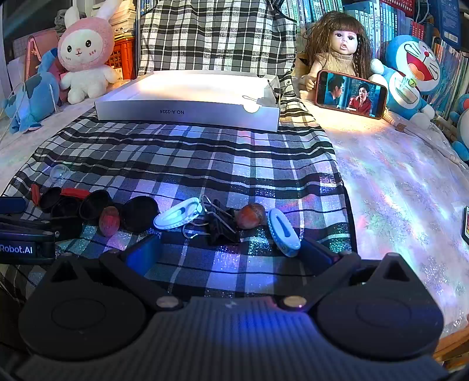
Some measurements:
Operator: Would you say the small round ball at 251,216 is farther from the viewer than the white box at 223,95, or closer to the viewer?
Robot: Closer
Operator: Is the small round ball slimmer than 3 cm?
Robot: Yep
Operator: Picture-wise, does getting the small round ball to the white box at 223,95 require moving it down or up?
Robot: Up
